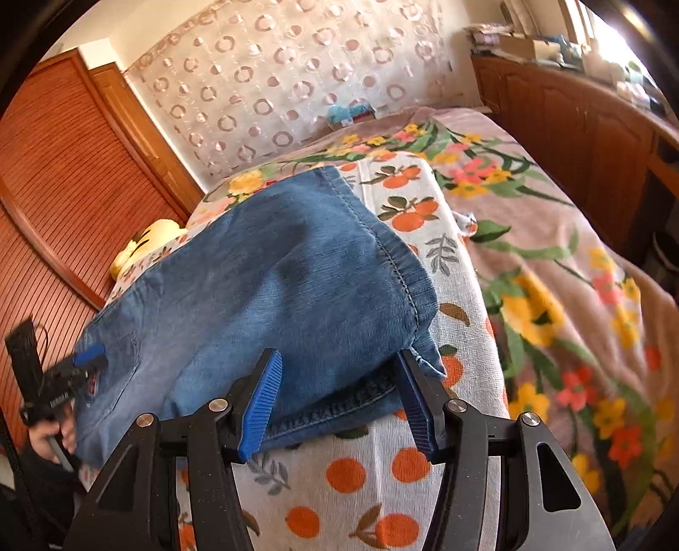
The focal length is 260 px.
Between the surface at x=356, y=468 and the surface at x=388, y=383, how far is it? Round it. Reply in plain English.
About 2 in, straight-line.
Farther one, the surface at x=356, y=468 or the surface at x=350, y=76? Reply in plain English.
the surface at x=350, y=76
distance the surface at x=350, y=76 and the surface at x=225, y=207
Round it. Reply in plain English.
roughly 50 in
